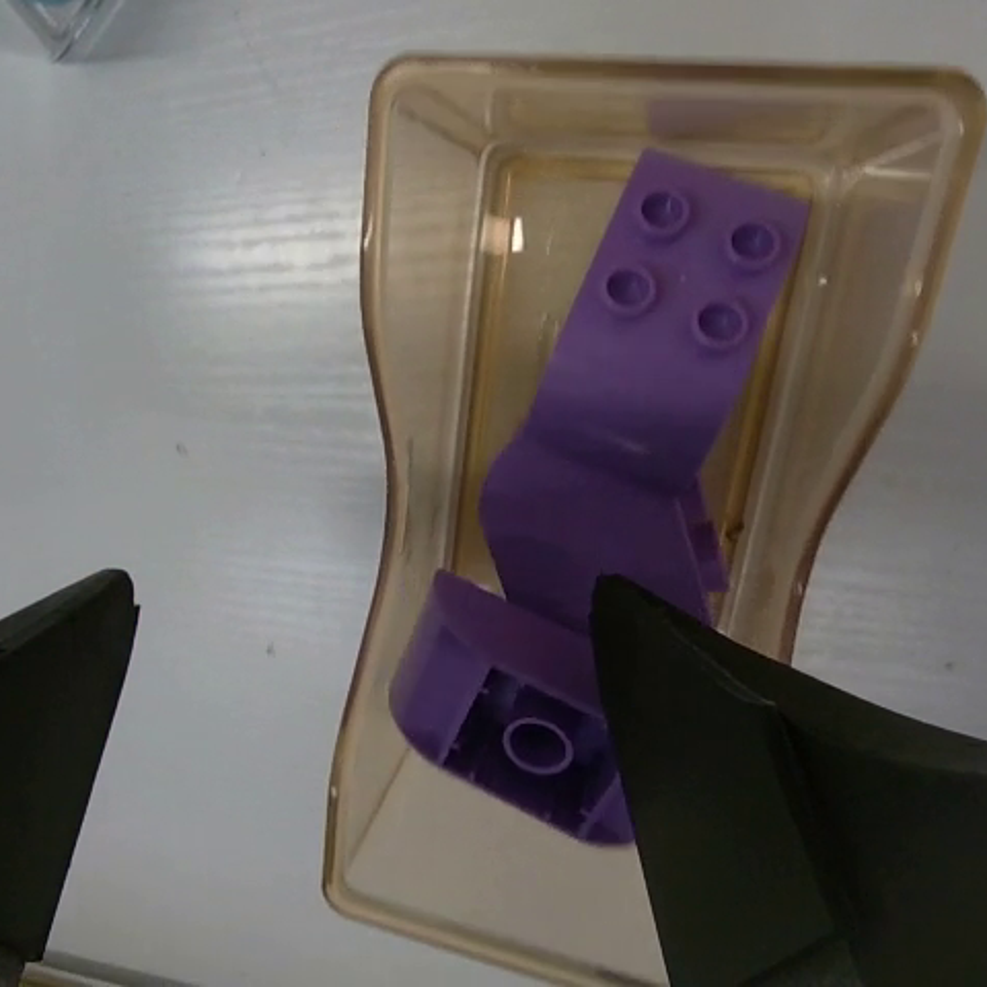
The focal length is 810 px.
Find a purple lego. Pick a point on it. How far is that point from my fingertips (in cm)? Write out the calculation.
Where the fingertips would meet: pixel (358, 591), depth ≈ 14.9 cm
Purple lego: pixel (492, 689), depth ≈ 14.2 cm
Ahead = object depth − fingertip depth = 14.2 − 14.9 = -0.7 cm
Right of the fingertips ≈ 2.4 cm
Down from the fingertips ≈ 1.7 cm
Total distance = √(ahead² + right² + down²) = √((-0.7)² + 2.4² + 1.7²) = 3.0 cm
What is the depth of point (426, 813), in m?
0.18
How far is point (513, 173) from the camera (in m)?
0.17
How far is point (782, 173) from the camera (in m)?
0.16
